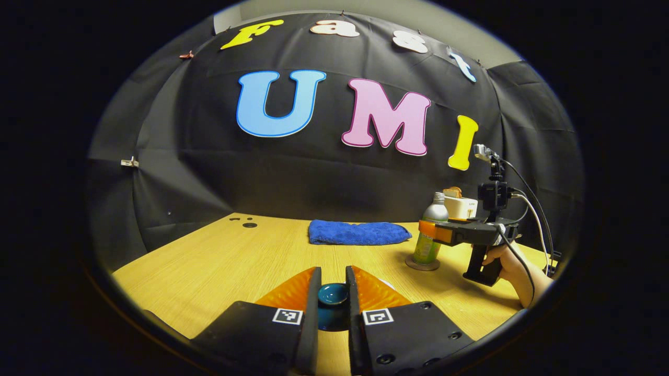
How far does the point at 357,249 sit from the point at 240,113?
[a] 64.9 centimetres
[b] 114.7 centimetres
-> [a]
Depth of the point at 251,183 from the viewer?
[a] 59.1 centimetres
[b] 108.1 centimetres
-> [a]
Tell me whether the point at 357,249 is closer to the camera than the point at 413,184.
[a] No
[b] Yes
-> [b]
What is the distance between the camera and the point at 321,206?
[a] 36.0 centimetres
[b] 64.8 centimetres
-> [b]
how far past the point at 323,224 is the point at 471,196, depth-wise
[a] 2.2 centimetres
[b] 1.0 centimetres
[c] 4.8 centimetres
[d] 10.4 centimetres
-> [d]
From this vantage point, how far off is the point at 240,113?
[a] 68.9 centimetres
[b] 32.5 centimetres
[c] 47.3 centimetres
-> [c]
